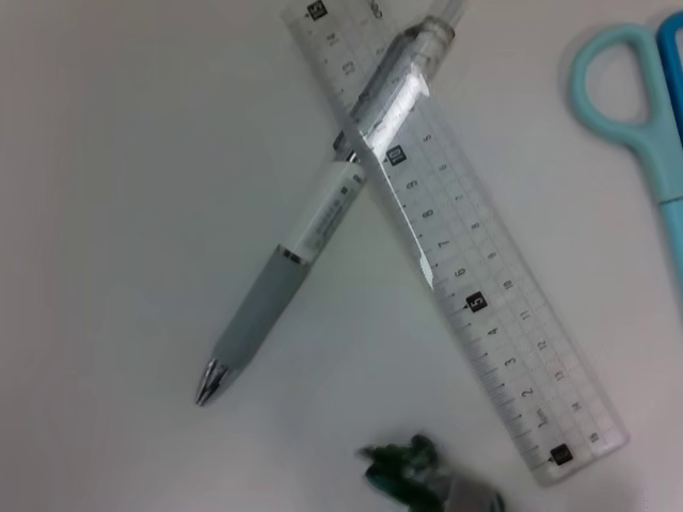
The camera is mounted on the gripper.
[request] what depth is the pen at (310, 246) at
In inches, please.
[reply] 7.7 inches
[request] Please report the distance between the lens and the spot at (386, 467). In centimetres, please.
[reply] 18.9 centimetres
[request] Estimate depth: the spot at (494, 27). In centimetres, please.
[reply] 20.0 centimetres
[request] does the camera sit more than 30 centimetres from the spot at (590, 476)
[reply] no
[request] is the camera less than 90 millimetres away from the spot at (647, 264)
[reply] no
